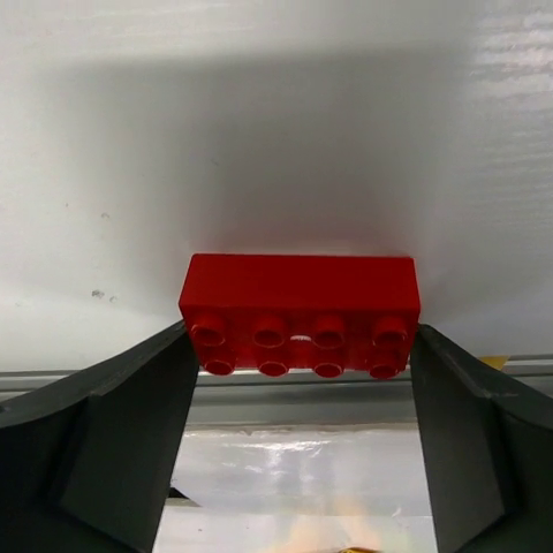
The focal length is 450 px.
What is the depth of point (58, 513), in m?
0.072
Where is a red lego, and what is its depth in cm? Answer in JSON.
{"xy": [273, 313], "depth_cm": 12.2}
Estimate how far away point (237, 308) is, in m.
0.120
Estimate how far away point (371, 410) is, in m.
0.198
